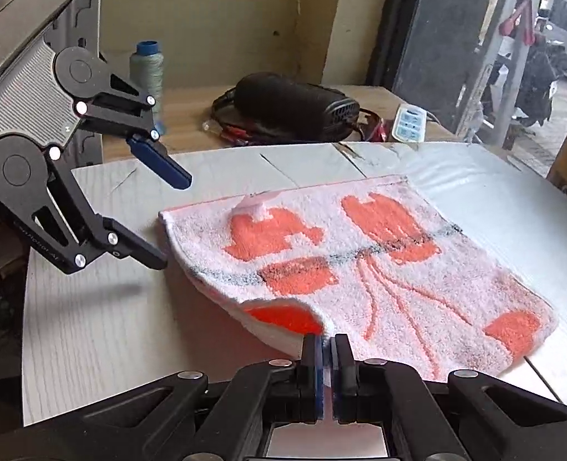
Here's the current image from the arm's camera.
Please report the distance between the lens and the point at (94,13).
That's 33.0 cm.
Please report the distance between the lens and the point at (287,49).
That's 86.7 cm.
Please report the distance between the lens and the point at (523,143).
That's 64.1 cm.
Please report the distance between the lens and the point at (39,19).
That's 16.9 cm.
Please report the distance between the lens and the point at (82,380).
That's 20.5 cm.
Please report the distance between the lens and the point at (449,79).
That's 74.3 cm.
